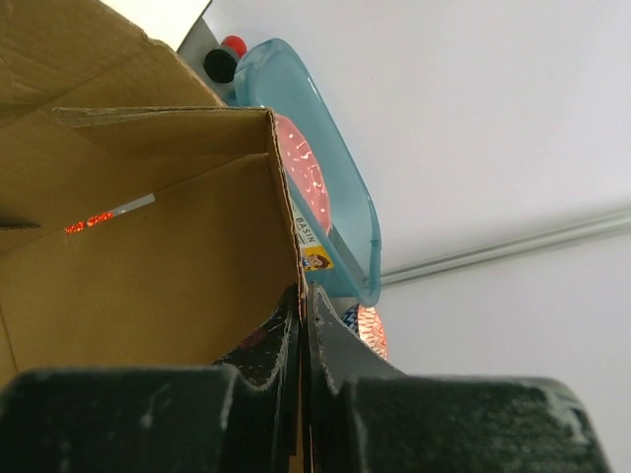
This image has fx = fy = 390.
Which lies at a shorter distance from the camera: the point at (84,263) or the point at (624,355)? Answer: the point at (84,263)
checking depth order, the point at (170,343) or the point at (455,269) nearer the camera? Answer: the point at (170,343)
Which has the lower depth value, the point at (227,248) or the point at (218,38)? Answer: the point at (227,248)
how far away is the point at (167,256) from the camera in this shot
In mm, please. Answer: 178 mm
Between the point at (624,355) and the point at (455,269), what's the distance? In mm, please. Answer: 311 mm
Between the point at (167,256) and the point at (84,263), what's the distance? In mm, please. Answer: 44 mm
